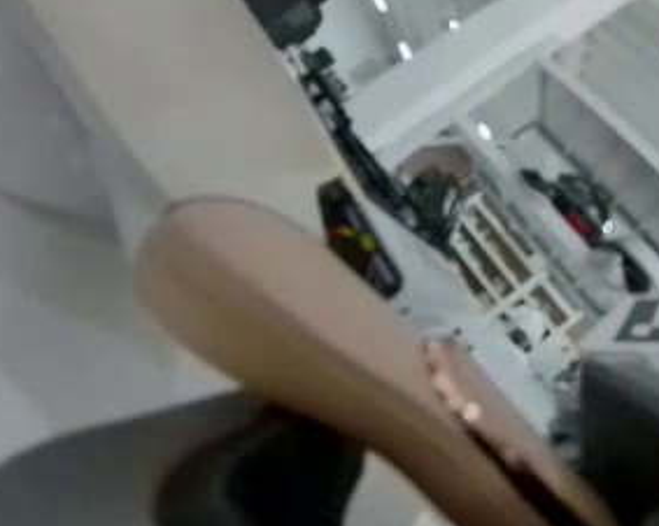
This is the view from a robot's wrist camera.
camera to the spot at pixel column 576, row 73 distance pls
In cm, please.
~207.9 cm.
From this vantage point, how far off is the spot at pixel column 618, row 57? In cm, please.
~155.3 cm.
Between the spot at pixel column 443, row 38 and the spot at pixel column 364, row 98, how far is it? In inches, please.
~15.2 in.
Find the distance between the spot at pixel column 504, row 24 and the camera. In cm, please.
~98.5 cm.
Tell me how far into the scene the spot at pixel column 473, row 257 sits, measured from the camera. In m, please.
~5.491 m.
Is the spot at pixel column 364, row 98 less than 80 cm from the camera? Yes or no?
No.
